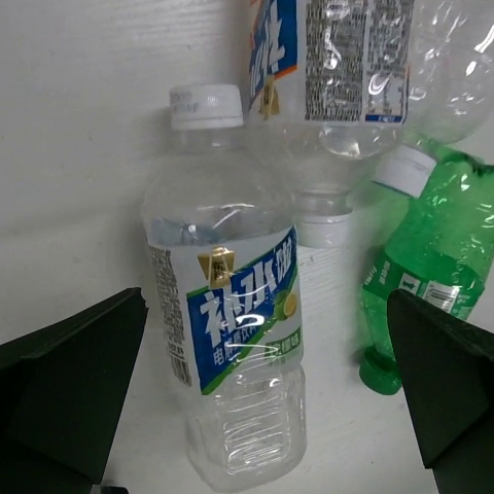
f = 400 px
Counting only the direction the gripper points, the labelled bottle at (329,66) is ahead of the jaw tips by 7.1 cm.
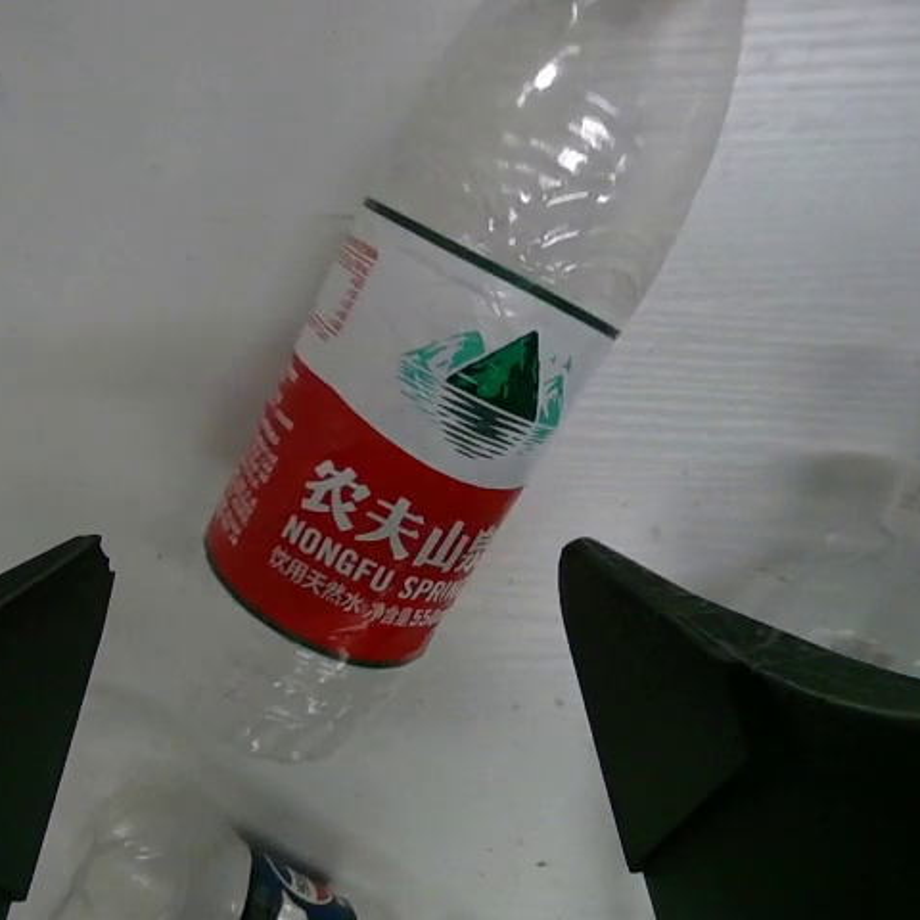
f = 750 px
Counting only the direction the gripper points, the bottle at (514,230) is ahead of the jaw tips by 4.5 cm.
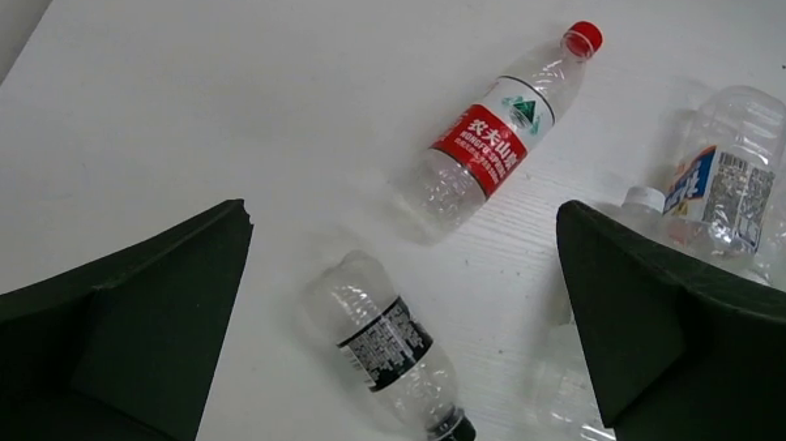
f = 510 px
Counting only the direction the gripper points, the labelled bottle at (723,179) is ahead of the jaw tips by 15.4 cm.
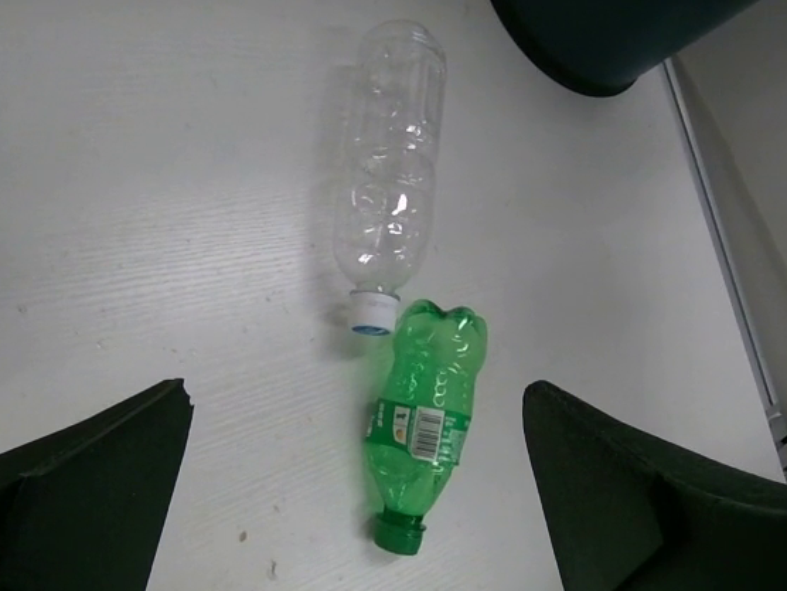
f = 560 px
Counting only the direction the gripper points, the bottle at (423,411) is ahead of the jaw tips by 9.2 cm.
